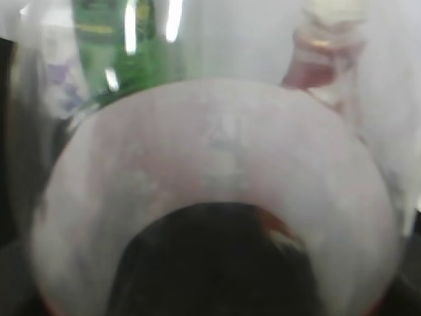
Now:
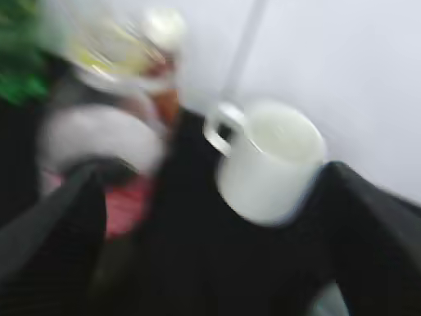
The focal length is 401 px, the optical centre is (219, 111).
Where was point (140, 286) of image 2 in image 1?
out of view
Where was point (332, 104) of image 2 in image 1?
out of view
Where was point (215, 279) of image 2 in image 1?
out of view
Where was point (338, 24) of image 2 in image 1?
out of view
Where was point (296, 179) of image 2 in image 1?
out of view
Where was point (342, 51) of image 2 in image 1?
out of view
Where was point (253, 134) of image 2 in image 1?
out of view
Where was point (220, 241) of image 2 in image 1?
out of view
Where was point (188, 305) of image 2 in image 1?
out of view
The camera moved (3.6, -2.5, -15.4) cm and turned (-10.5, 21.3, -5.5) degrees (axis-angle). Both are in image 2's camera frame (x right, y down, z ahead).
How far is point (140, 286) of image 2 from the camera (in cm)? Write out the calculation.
In image 1: out of view, so can't triangulate
Estimated depth ≈ 31.1 cm
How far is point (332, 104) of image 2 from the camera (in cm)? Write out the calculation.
In image 1: out of view, so can't triangulate
Estimated depth ≈ 46.7 cm
